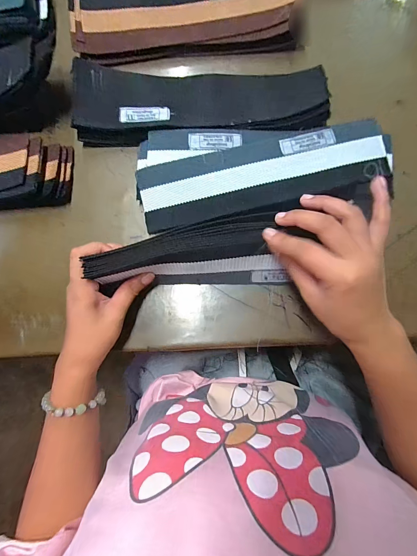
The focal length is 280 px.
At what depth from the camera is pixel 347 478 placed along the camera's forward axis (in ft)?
0.66

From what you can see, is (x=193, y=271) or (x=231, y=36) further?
(x=231, y=36)

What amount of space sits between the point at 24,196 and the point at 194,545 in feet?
1.24

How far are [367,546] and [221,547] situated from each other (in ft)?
0.28

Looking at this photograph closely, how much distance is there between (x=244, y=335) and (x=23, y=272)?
0.28m

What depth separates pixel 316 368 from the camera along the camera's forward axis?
428mm

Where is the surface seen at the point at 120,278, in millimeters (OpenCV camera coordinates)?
(-95, 0, 299)

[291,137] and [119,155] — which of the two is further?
[119,155]

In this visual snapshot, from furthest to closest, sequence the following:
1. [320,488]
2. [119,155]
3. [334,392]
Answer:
[334,392]
[119,155]
[320,488]

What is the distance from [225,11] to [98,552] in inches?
21.63

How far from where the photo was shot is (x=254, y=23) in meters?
0.36

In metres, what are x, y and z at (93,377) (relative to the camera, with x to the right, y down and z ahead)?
(-0.121, 0.105, 0.294)

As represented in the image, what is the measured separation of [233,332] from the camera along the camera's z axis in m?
0.33

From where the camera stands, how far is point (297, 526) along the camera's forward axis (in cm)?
17.5

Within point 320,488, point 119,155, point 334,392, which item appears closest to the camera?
point 320,488

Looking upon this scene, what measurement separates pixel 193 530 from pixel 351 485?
11.3 centimetres

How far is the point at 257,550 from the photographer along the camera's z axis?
16.4 centimetres

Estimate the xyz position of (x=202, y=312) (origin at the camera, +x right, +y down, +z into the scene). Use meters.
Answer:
(-0.007, 0.041, 0.334)

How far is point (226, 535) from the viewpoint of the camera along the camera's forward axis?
6.69 inches

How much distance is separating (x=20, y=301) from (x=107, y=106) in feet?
0.84

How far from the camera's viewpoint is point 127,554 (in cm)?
16.1

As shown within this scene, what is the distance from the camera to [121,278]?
0.30 meters

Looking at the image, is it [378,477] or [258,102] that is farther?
[258,102]
